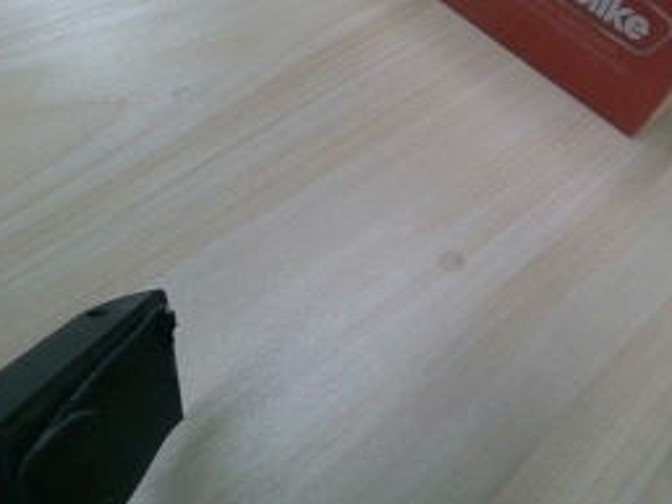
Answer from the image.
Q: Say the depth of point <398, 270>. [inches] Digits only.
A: 5.1
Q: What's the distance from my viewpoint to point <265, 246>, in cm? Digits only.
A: 13.1
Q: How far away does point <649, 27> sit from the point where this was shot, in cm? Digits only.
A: 13.8
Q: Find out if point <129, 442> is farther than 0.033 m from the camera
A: Yep
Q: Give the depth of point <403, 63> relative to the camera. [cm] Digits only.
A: 16.4
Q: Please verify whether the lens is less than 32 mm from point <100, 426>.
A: Nope
